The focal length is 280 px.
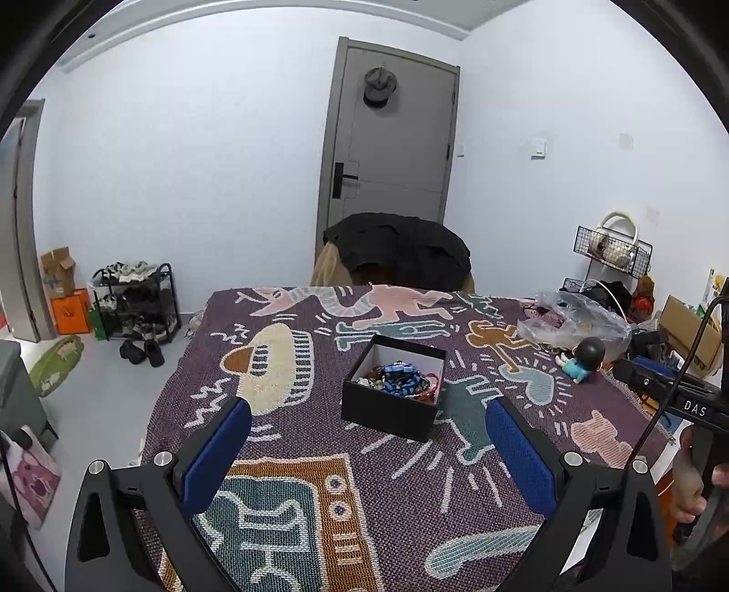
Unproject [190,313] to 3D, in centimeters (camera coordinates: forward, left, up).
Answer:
(174.9, 128.0, 2.6)

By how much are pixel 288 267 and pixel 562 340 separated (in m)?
1.68

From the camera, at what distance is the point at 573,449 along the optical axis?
0.877 feet

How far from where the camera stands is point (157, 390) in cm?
118.3

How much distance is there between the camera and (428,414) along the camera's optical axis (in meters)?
0.27

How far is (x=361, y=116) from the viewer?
1436 millimetres

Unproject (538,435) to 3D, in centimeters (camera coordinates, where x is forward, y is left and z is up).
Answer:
(7.6, -5.9, -4.0)

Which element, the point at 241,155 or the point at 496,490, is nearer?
the point at 496,490

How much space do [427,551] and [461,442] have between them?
0.14 metres

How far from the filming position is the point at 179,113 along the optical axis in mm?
1110

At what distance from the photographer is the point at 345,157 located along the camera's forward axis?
60.89 inches

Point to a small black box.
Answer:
[391,394]

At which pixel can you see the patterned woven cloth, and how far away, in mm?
(318, 491), 222 mm

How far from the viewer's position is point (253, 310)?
1.730 ft

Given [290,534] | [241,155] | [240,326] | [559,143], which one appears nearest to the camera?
[290,534]

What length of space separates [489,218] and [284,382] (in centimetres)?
145.1

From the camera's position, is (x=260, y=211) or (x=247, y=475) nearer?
(x=247, y=475)

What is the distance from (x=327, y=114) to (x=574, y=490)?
1.88 m

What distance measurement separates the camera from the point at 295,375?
377 mm
